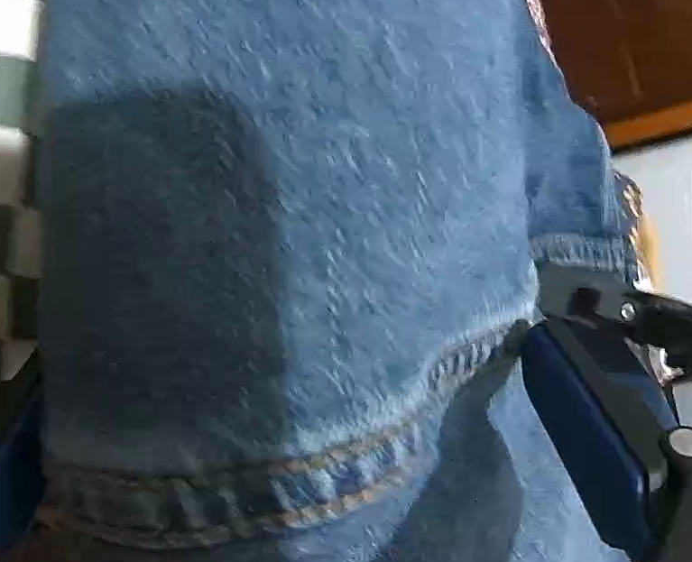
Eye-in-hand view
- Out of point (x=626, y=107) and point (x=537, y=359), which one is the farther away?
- Point (x=626, y=107).
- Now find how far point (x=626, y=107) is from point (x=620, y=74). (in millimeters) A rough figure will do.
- 117 mm.
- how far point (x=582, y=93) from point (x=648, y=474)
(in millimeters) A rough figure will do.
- 1930 mm.
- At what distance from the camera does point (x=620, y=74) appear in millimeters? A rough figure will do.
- 1603 mm.
